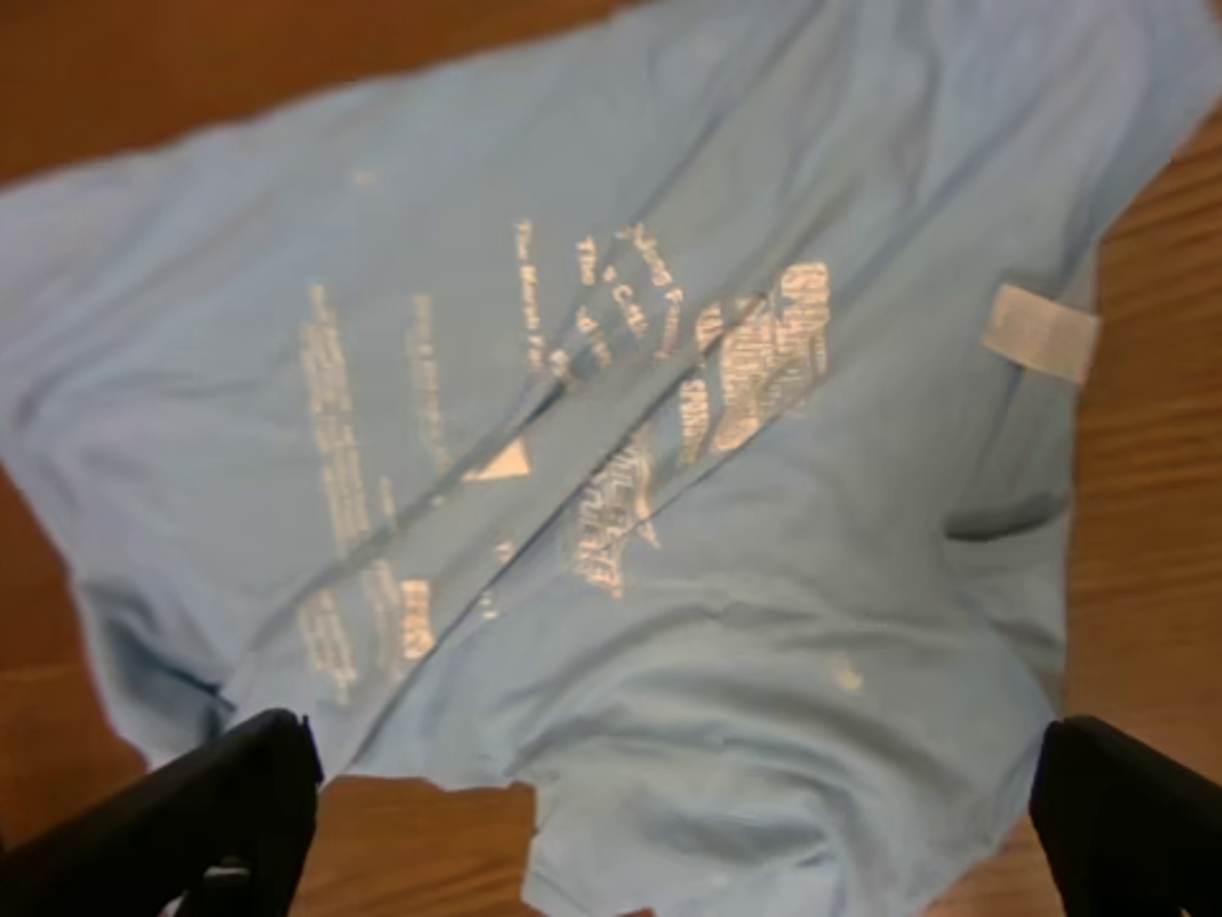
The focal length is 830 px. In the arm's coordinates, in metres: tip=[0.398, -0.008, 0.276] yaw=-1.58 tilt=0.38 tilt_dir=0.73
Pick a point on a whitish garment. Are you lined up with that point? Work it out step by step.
Whitish garment: at (492, 403)
Going straight down, the gripper lands at: (847, 444)
Gap right in the picture ≈ -0.173 m
Gap up in the picture ≈ 0.013 m
Picture right, in the arm's axes = (cos(yaw), sin(yaw)) = (cos(-1.58), sin(-1.58)) = (-0.009, -1.000)
Picture up, in the arm's axes = (-sin(yaw), cos(yaw)) = (1.000, -0.009)
Move = gap right * picture right + gap up * picture up = -0.173 * (-0.009, -1.000) + 0.013 * (1.000, -0.009) = (0.015, 0.173) m
Target = tip + move = (0.398, -0.008) + (0.015, 0.173) = (0.413, 0.165) m
Distance to move = sqrt(0.015^2 + 0.173^2) = 0.174 m
Lined up (within 0.02 m)? 0.174 >= 0.02, so no
